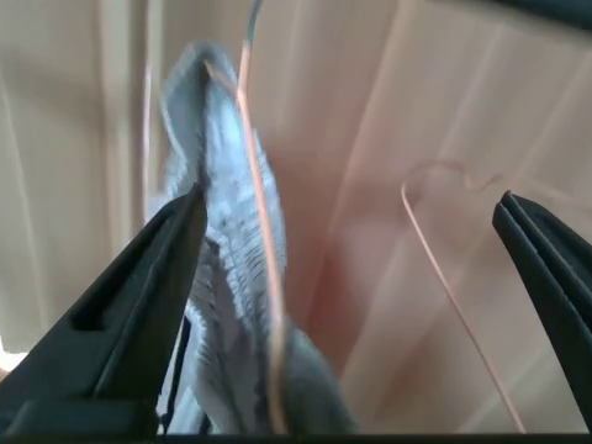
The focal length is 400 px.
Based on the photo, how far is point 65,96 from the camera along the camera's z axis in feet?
1.65

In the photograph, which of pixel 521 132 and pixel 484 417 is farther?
pixel 484 417

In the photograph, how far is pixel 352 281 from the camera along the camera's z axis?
1.909 ft

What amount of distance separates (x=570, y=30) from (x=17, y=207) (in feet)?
2.56

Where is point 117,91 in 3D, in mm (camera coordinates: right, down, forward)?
(-211, -155, 490)

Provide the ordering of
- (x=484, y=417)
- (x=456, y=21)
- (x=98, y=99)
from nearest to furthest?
(x=456, y=21) < (x=98, y=99) < (x=484, y=417)

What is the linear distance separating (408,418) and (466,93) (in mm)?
646

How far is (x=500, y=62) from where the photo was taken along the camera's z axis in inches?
14.74

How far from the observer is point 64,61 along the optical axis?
474mm

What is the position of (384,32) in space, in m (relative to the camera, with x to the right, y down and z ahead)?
(0.086, -0.183, 0.382)

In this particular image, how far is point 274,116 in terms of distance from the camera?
0.46 metres

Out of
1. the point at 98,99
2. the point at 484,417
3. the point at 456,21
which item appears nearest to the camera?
the point at 456,21

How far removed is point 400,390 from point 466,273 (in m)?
0.31

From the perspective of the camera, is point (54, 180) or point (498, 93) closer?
point (498, 93)

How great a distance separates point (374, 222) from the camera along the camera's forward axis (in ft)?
1.69

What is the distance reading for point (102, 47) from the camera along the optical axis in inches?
18.07

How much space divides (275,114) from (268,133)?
2.7 cm

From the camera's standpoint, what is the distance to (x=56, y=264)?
71.2cm

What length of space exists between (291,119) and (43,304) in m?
0.68

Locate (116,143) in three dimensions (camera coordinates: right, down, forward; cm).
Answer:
(-23.2, -10.2, 53.6)

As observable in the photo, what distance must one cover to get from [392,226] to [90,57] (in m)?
0.41

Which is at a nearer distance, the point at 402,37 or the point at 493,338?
the point at 402,37

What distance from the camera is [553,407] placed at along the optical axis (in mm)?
672
